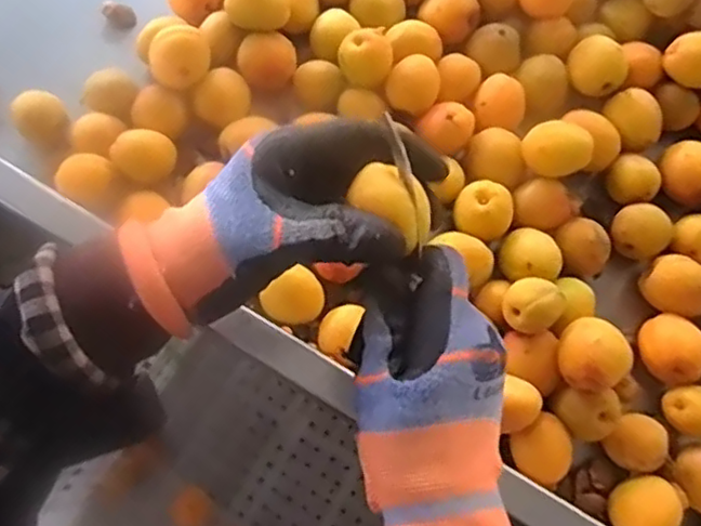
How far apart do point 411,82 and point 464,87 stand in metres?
0.04

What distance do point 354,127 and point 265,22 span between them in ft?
0.72

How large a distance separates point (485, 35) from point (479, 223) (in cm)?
16.4

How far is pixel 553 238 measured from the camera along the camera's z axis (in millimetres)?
489

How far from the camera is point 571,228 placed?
0.49m

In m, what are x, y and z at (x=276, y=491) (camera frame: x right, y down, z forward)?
(-0.091, 0.270, 0.829)

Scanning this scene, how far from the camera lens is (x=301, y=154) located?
31.6 centimetres

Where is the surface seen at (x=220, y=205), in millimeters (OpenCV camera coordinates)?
(-61, -28, 310)

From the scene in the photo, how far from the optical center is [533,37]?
1.766 ft

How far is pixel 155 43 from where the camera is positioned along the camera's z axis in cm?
47.1

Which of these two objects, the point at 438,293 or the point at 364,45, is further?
the point at 364,45

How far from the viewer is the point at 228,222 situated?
0.30 metres

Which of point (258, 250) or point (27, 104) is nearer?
point (258, 250)

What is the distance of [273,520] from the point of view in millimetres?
818

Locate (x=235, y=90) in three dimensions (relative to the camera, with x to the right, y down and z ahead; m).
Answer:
(-0.088, -0.132, 0.499)

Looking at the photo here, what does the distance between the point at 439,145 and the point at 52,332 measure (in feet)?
1.00

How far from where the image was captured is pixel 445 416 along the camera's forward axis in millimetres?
301

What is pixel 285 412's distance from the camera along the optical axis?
2.794ft

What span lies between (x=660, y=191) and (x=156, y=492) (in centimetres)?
63.3

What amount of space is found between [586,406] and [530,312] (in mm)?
70
